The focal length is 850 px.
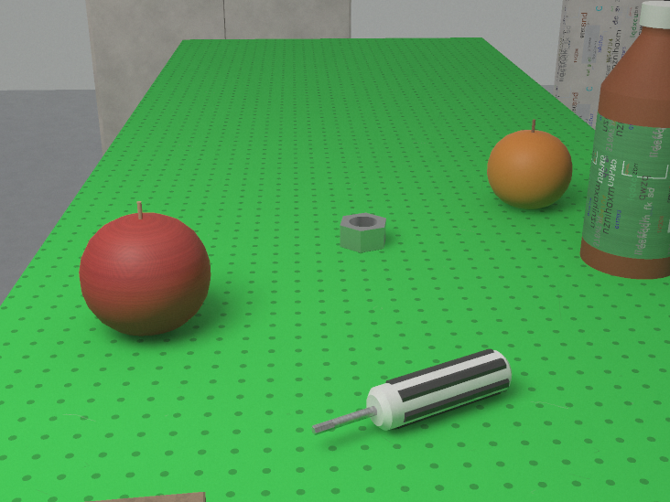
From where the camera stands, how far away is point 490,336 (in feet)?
1.635

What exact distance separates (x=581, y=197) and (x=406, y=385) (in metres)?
0.371

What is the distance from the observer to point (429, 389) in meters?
0.410

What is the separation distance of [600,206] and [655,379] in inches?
5.88

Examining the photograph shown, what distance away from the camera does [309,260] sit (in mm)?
598

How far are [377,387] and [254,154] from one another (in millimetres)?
459

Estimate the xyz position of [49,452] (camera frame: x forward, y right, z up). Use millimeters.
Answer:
(397, -133, -94)

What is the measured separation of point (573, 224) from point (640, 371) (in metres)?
0.217

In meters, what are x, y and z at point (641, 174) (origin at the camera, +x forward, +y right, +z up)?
(0.542, 0.195, 0.049)

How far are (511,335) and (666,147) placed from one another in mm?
158

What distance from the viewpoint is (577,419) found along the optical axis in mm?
422

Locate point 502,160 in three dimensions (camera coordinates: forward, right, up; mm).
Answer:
(665, 131, 71)

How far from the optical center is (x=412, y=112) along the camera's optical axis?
0.978 metres

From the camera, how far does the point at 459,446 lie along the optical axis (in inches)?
15.79

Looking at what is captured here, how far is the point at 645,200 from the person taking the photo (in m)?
0.548

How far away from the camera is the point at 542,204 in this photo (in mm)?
671

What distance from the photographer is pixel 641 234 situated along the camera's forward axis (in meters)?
0.557
